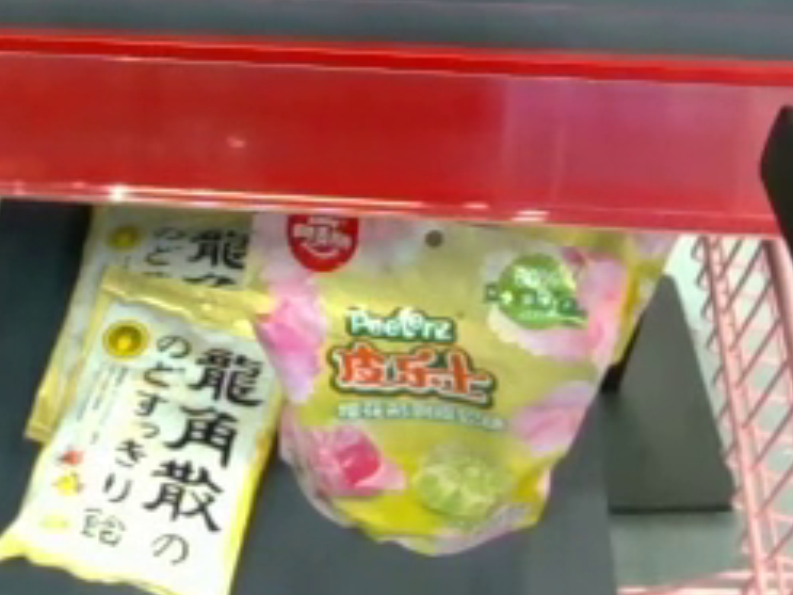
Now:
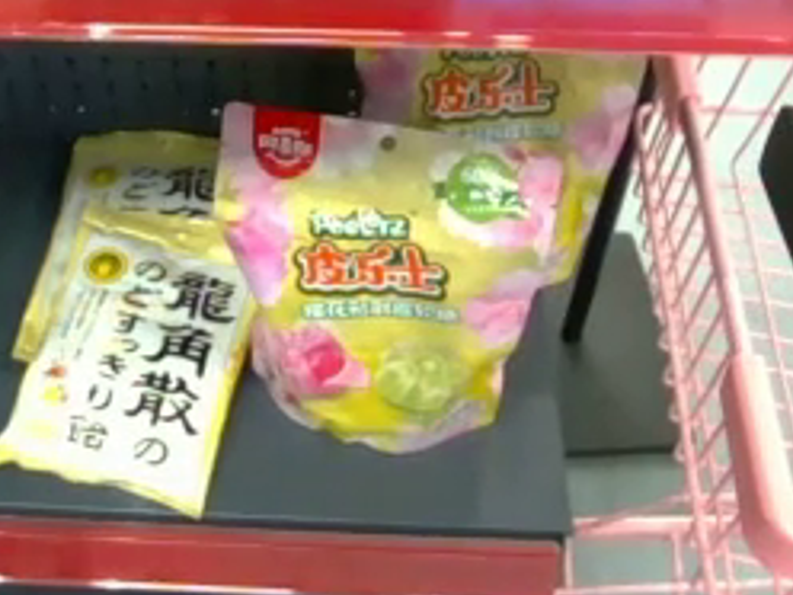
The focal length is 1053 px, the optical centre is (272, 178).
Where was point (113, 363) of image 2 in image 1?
[131, 449]
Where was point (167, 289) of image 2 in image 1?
[191, 367]
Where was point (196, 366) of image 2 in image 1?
[220, 455]
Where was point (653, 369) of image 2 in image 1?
[690, 415]
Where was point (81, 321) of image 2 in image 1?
[98, 402]
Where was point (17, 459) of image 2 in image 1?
[27, 553]
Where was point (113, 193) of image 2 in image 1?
[135, 257]
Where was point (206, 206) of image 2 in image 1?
[234, 275]
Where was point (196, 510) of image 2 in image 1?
out of view
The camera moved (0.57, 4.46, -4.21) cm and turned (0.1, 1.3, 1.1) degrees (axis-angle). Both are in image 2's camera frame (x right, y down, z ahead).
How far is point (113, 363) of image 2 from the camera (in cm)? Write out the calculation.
Match in image 1: (131, 449)
Lens distortion: small
With the camera's turn undone = (131, 449) rotated by (-0.1, -1.3, -1.1) degrees = (112, 455)
Disparity in y = 455 - 363 = 92 px
Pixels from centre = 455 - 178 = 277 px
Depth = (focal length × move down - pixels from centre × move ahead) / disparity = (1053 × 4.46 - 277 × (-4.21)) / 92 = (4696.38 - (-1166.17)) / 92 = 5862.55 / 92 = 63.7 cm
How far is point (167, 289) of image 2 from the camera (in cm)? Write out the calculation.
Match in image 1: (191, 367)
Lens distortion: small
With the camera's turn undone = (191, 367) rotated by (-0.1, -1.3, -1.1) degrees = (171, 371)
Disparity in y = 371 - 289 = 82 px
Pixels from centre = 371 - 178 = 193 px
Depth = (focal length × move down - pixels from centre × move ahead) / disparity = (1053 × 4.46 - 193 × (-4.21)) / 82 = (4696.38 - (-812.53)) / 82 = 5508.91 / 82 = 67.2 cm
